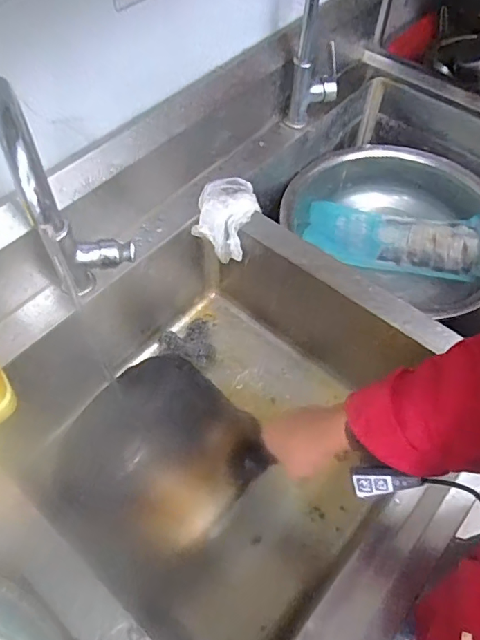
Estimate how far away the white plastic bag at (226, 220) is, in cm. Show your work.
Edges: (250, 182), (219, 261)
Actual span: about 15.5 cm
Span in pixels = sqrt((250 - 219)^2 + (261 - 182)^2) = 85 px
Focal length: about 490 px
Depth = focal length * actual span / span in pixels = 490 * 15.5 / 85 = 89.4 cm
